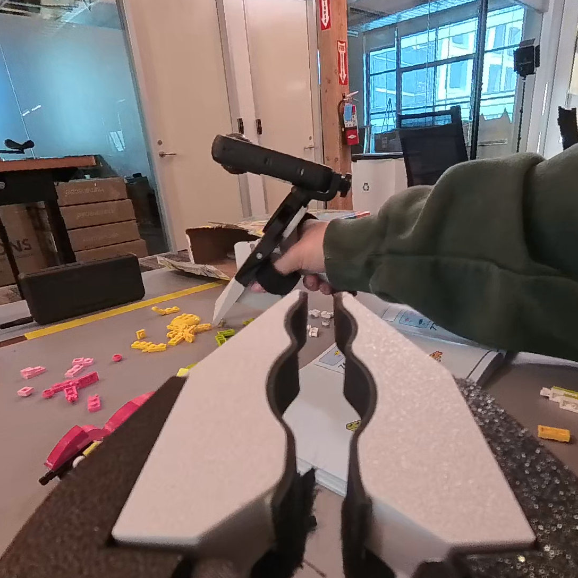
**Question:** How far does the camera sit from the spot at (294, 258)? In mm, please.
**Answer:** 408 millimeters.

**Question:** Report the depth value at the spot at (507, 495). In mm, please.
**Answer:** 64 millimeters.

**Question:** Checking: how far is the spot at (287, 243) from my camera right now? In mm, please.
**Answer:** 421 millimeters.

**Question:** Quick one: depth of the spot at (340, 266)? In mm, please.
**Answer:** 394 millimeters.

**Question:** Where along the depth axis is the spot at (41, 216), counting from the camera? In mm, please.
**Answer:** 3783 millimeters.

